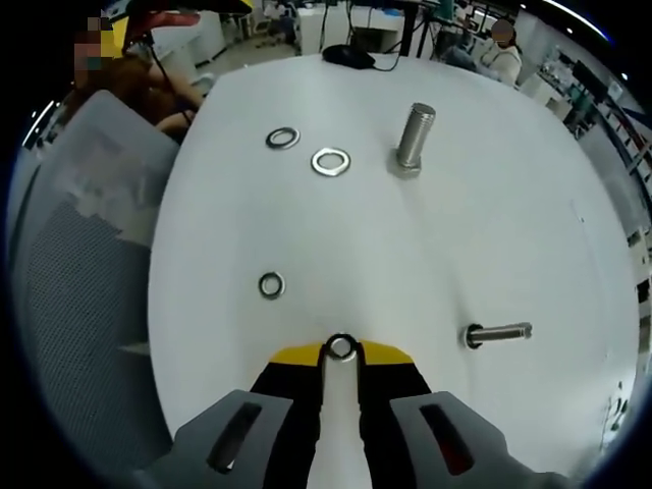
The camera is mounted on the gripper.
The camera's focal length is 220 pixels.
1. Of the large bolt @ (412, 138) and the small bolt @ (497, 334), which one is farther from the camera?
large bolt
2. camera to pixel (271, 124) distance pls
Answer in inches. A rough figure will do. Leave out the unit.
8
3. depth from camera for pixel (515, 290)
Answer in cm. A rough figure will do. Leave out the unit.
14
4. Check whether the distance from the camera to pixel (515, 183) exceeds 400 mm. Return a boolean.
False
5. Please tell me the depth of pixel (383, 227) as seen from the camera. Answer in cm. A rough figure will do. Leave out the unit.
16
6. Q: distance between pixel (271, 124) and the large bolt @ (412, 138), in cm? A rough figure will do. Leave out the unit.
16
